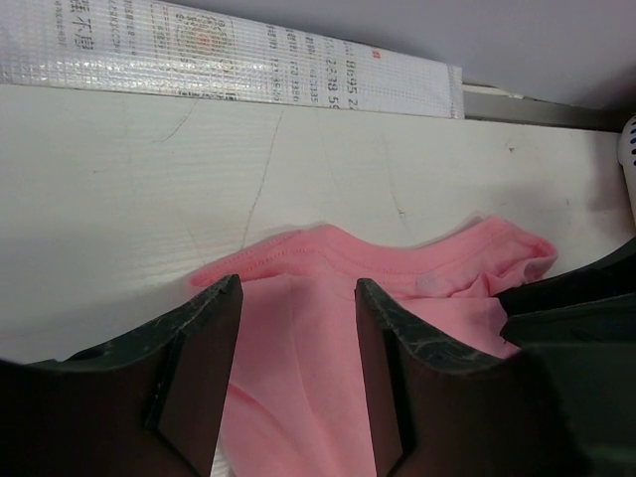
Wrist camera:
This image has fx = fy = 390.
How much distance separates the camera from the pink cloth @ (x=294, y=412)? [m] Tell me briefly.
=> Around 0.179 m.
